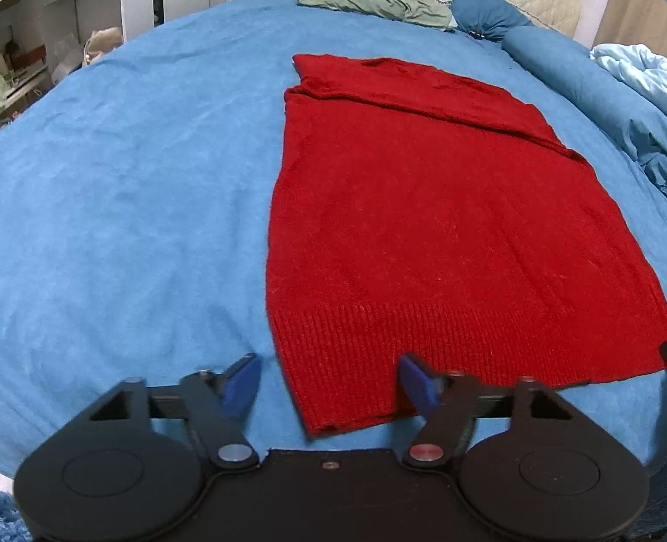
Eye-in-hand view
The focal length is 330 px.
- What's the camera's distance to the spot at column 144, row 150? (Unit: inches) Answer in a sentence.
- The depth of the spot at column 144, row 150 is 9.1 inches.
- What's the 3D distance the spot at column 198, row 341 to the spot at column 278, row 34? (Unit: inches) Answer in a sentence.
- Measured in 3D, the distance from the spot at column 198, row 341 to the spot at column 278, row 34 is 25.9 inches.
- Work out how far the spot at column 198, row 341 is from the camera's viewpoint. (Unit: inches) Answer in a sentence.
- From where the picture was taken, the spot at column 198, row 341 is about 5.9 inches away.
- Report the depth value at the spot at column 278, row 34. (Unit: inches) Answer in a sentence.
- The distance between the camera and the spot at column 278, row 34 comes out to 21.2 inches.
